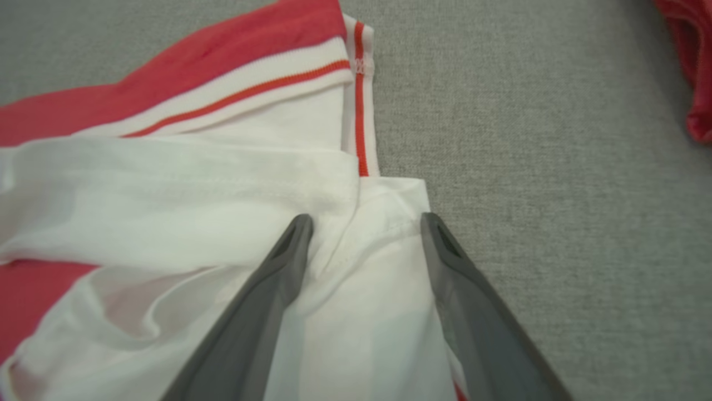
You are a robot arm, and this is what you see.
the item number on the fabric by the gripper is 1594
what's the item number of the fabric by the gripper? 1594
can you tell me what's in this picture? a gripper's two dark fingers are at a crumpled piece of white and red fabric lying on a grey surface, with a bit of another red item at the upper right.
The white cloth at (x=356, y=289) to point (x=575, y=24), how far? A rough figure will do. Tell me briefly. Roughly 17 cm.
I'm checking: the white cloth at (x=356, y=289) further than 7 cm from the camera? Yes.
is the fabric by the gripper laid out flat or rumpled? rumpled
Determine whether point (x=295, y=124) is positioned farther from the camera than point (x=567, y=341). Yes.
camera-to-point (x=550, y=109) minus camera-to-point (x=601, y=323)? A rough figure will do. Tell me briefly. Around 3 cm deeper.
